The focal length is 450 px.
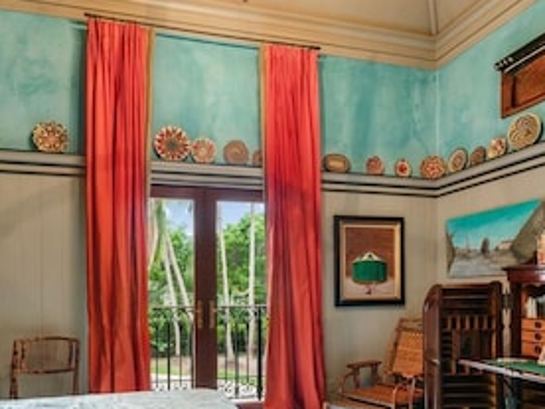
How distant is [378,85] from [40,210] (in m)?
3.46

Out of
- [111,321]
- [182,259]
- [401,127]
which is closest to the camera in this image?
[111,321]

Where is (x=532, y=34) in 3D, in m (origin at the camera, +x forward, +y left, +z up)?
(4.18, -2.06, 1.28)

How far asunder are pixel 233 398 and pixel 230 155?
2328 mm

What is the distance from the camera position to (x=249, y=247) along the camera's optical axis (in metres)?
4.36

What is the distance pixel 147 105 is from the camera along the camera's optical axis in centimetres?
397

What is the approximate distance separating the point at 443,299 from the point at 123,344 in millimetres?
2653

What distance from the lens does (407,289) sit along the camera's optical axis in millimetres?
4642

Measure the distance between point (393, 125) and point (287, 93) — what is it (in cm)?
122

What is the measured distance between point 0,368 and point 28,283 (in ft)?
2.36

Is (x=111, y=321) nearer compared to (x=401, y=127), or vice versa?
(x=111, y=321)

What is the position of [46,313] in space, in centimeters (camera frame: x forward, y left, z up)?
(344, 190, -92)

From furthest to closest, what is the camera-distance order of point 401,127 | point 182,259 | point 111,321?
point 401,127 → point 182,259 → point 111,321

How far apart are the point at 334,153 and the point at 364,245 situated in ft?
3.16

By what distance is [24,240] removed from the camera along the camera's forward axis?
3496mm

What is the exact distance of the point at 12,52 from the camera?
377 centimetres

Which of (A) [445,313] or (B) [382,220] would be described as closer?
(A) [445,313]

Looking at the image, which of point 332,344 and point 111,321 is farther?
point 332,344

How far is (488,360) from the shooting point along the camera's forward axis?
3.39 metres

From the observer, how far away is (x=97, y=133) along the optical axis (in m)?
3.75

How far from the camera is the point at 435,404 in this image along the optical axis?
3.47 m

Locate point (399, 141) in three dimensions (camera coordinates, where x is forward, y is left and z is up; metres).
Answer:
(4.93, -1.26, 0.56)

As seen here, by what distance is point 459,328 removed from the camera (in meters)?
3.68
